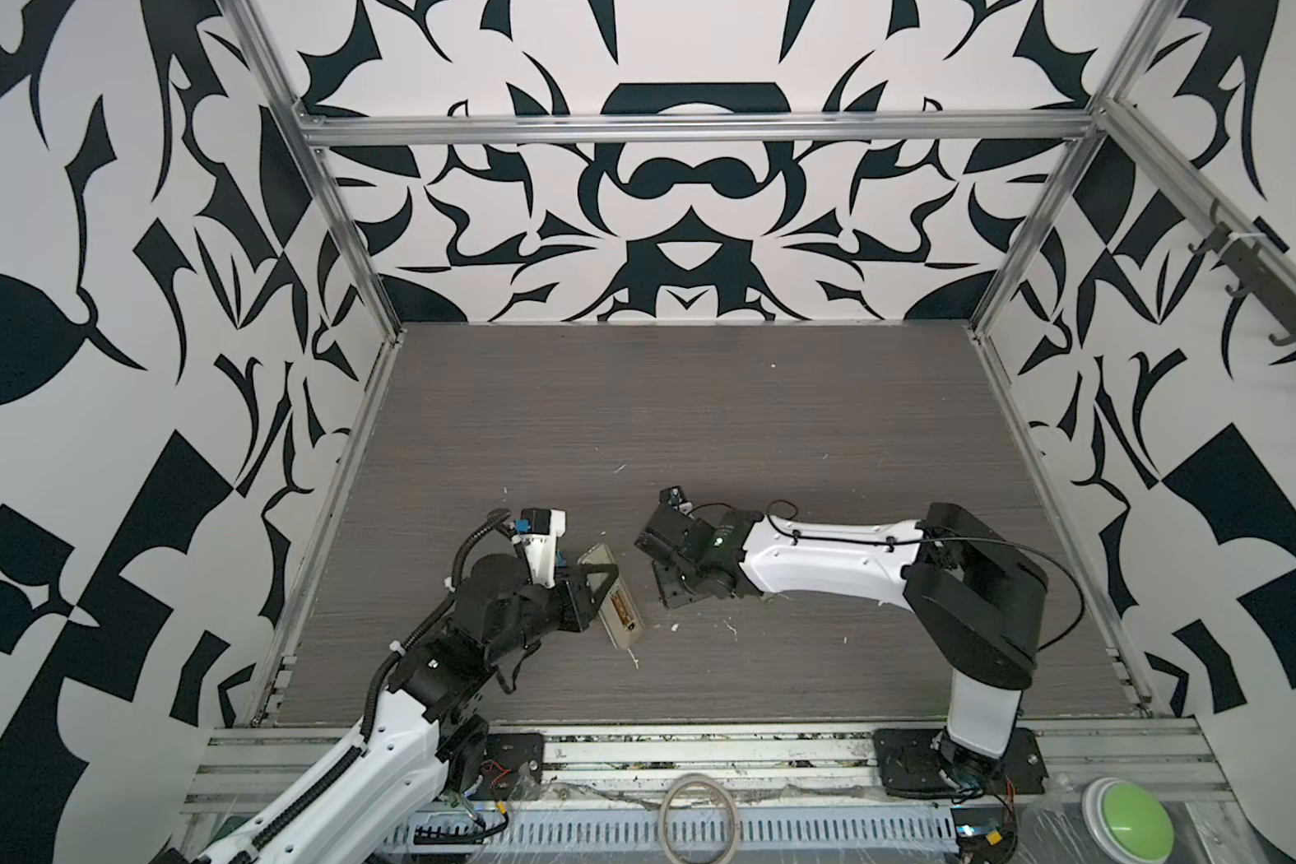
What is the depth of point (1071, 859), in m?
0.698
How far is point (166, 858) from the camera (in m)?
0.439
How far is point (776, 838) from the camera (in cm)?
71.5
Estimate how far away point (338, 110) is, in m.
0.936
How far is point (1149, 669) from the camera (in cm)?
86.5
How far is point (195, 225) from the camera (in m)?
0.754
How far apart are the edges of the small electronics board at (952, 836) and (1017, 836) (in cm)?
7.0
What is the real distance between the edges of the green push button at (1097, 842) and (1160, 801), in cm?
9.1
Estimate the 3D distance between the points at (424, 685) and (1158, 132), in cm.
112.1
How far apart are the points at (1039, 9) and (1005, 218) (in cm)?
34.4
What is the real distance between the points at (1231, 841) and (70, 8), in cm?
149.8
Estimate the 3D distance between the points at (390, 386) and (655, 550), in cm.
71.5
